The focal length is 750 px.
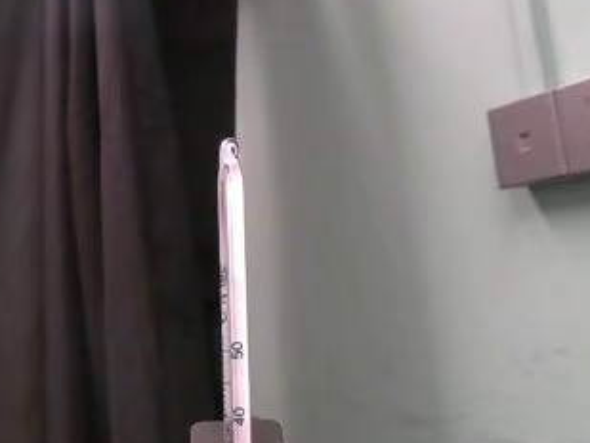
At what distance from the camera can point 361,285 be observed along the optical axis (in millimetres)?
1107

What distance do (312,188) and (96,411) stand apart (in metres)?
0.469

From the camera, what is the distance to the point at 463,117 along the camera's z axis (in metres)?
0.915

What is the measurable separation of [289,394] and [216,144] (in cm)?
43.7

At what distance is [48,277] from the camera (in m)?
1.029

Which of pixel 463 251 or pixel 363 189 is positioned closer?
pixel 463 251

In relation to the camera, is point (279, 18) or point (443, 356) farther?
point (279, 18)

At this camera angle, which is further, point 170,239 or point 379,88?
point 379,88

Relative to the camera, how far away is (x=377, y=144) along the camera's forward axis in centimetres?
105.5

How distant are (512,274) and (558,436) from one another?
6.75 inches

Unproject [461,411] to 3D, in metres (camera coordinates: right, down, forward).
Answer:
(0.195, 0.226, 0.951)

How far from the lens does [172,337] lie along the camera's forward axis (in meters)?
0.935

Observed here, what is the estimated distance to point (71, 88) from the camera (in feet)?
3.304

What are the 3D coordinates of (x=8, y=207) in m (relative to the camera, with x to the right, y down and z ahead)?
(-0.442, -0.021, 1.117)

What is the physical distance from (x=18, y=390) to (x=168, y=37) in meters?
0.607

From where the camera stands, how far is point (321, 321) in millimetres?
1201

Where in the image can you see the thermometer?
(230, 316)

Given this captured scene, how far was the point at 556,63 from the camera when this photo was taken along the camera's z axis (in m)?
0.796
